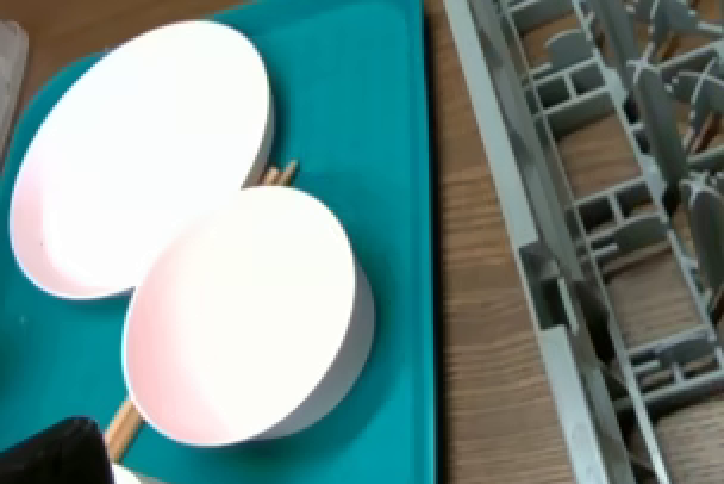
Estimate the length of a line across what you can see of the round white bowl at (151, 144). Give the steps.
Actual size ~ 18.5 cm
Edge pixels: (18, 260), (255, 50)
Apparent size = sqrt((255 - 18)**2 + (260 - 50)**2) = 317 px
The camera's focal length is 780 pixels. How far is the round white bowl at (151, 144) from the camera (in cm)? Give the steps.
Depth = focal length * actual size / apparent size = 780 * 18.5 / 317 = 45.5 cm
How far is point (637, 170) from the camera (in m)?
0.359
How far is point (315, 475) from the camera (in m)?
0.346
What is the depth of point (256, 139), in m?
0.438
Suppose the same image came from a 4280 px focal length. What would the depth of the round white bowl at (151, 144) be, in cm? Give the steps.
Depth = focal length * actual size / apparent size = 4280 * 18.5 / 317 = 249.8 cm
